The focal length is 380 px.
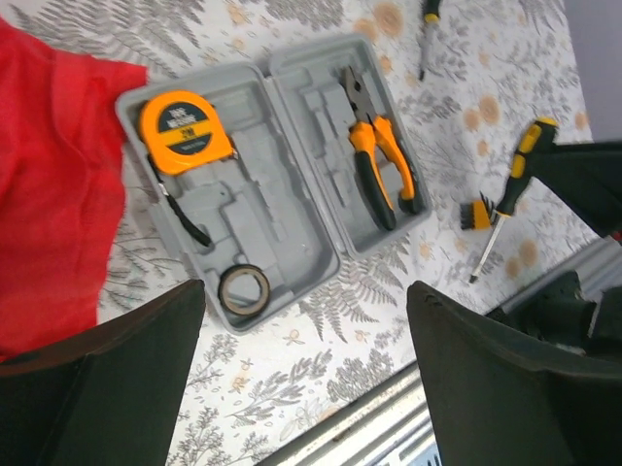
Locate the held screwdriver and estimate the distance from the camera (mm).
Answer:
[513,189], 319 mm

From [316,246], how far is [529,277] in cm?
34.2

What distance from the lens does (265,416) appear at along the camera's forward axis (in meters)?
0.332

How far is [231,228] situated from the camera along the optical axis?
30.5cm

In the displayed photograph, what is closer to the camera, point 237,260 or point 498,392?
point 498,392

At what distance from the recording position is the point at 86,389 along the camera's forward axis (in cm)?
7.1

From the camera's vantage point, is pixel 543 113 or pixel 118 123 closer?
pixel 118 123

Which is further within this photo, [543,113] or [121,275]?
[543,113]

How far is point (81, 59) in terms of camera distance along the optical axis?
256mm

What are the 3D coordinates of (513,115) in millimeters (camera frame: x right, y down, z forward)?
(275, -170, 515)

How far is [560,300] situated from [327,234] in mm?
358

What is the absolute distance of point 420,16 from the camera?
1.436 ft

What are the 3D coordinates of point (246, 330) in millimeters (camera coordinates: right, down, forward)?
(-54, 74, 301)

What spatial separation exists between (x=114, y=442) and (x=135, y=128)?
0.245 m

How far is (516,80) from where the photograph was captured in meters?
0.522

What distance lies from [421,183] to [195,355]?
0.274m

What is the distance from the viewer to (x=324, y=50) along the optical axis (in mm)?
352

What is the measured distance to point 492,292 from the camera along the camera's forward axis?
480 mm
